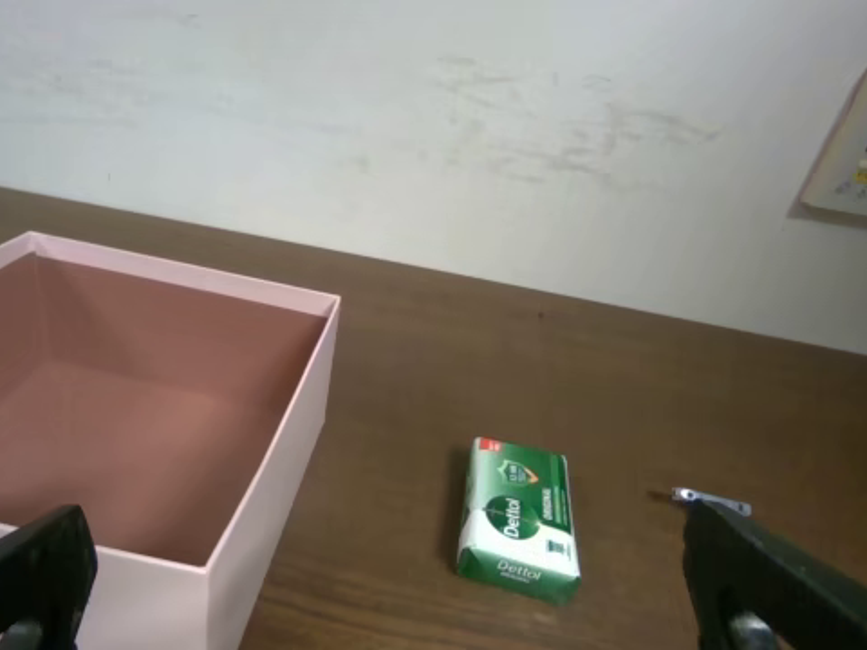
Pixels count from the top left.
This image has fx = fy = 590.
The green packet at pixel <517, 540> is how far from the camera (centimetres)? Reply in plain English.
The green packet at pixel <517, 540> appears at a camera distance of 29 cm.
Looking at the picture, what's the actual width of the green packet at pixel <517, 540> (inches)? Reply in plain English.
A gripper closing on the green packet at pixel <517, 540> needs an opening of about 2 in.
